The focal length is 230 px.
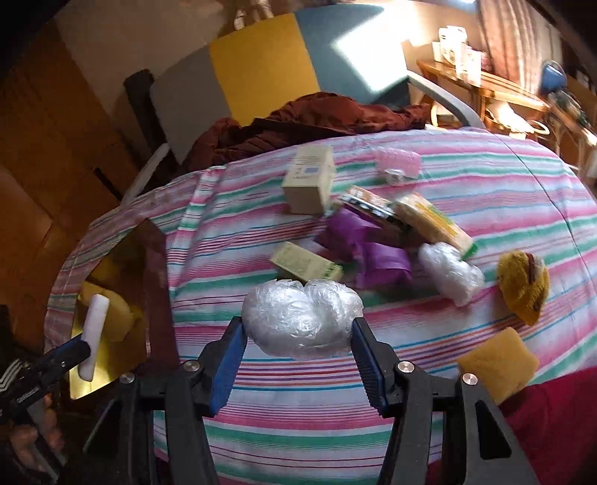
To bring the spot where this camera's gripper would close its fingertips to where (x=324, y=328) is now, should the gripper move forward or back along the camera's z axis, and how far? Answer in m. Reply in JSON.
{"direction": "back", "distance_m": 0.019}

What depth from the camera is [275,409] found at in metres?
0.182

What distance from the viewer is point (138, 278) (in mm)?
347

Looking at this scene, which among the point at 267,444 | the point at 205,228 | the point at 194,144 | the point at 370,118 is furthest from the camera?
the point at 194,144

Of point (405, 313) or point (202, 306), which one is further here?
point (202, 306)

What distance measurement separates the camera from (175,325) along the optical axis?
0.865 ft

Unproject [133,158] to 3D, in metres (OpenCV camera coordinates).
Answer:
(-1.109, -0.692, 1.137)

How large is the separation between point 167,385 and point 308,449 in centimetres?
16.6

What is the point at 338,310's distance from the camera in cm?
11.4

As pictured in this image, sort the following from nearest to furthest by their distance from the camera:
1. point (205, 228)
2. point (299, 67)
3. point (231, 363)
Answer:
point (231, 363) → point (205, 228) → point (299, 67)

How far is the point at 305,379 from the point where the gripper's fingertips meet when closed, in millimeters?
98

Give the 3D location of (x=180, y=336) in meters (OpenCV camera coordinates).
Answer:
(-0.148, 0.096, 0.253)

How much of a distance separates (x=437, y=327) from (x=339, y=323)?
13.9cm

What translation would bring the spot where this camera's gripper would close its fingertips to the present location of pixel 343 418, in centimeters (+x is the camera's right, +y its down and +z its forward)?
(3.9, 10.1, 3.5)

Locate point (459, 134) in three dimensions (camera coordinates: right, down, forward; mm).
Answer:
(336, -263, 331)

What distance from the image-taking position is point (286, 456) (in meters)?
0.153

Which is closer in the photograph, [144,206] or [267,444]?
[267,444]

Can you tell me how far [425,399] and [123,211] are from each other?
808mm

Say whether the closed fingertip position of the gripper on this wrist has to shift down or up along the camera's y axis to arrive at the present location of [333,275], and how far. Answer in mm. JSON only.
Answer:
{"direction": "up", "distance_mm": 22}

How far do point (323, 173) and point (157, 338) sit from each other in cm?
28.8

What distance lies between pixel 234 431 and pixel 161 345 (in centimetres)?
12.5

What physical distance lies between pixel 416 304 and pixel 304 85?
886 millimetres

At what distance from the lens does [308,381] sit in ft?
0.630

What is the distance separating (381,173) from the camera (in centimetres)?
31.4

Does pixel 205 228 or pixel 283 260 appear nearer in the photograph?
pixel 283 260

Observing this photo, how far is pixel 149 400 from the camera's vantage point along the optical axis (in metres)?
0.056

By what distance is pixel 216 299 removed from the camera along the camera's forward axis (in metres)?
0.271
